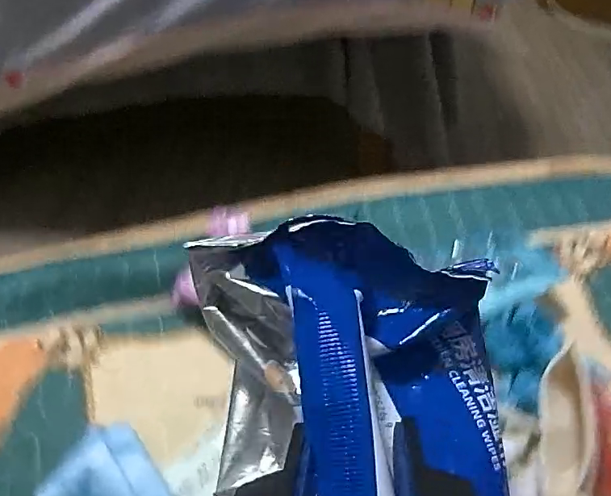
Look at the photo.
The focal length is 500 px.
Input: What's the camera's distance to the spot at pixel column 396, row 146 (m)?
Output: 0.638m.
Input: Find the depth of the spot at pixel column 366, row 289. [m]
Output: 0.137m.
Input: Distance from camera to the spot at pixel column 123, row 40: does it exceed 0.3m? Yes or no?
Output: Yes.
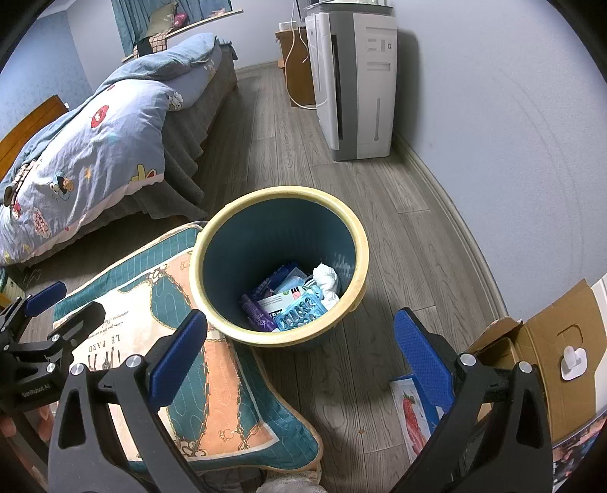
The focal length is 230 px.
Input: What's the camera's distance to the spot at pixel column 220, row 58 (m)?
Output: 0.951m.
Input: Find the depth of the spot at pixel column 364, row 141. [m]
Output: 0.773m.
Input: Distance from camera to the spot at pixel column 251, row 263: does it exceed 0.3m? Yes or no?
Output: Yes.
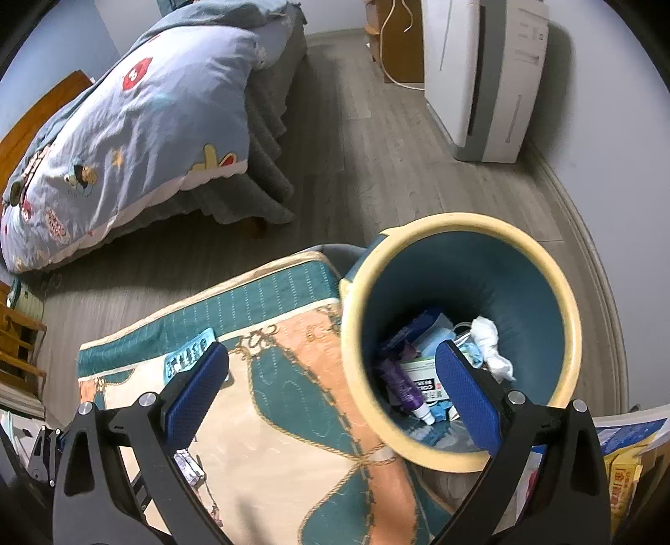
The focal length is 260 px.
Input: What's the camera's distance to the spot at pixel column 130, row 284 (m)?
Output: 0.656m.
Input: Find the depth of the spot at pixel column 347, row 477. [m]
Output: 0.184m.
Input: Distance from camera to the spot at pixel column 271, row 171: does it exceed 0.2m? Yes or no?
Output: Yes.
